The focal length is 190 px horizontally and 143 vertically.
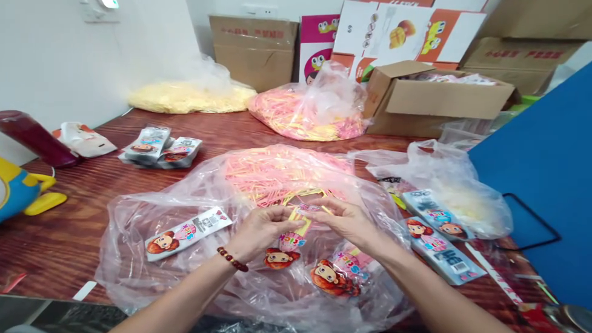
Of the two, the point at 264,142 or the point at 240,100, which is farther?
the point at 240,100

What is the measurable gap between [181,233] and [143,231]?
0.085 metres

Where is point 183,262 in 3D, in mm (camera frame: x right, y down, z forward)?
(-206, 235, 306)

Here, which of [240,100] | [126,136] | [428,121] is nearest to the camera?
[126,136]

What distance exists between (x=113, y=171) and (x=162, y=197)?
0.925ft

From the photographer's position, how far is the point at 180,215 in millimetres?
398

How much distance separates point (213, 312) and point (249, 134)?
684 millimetres

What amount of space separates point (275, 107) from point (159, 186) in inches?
22.90

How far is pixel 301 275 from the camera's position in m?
0.301

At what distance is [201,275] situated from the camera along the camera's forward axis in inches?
7.60

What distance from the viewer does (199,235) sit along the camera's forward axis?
34.6 centimetres

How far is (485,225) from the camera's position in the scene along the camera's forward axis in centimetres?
43.5

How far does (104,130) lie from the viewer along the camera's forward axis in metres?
0.672

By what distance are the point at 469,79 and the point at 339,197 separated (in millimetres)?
704

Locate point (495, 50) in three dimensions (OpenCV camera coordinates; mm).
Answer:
(808, -621, 915)

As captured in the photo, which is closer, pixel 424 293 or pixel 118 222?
pixel 424 293

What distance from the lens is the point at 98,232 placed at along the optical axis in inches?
13.83

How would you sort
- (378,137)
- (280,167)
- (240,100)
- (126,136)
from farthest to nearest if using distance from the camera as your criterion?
(240,100) → (378,137) → (126,136) → (280,167)

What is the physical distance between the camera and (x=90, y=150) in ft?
1.709

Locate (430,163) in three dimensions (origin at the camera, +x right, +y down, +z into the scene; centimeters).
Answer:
(36.1, -0.9, 54.5)

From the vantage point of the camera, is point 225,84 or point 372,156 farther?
point 225,84

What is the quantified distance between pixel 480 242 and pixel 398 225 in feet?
0.762

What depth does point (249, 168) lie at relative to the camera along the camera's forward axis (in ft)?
1.715
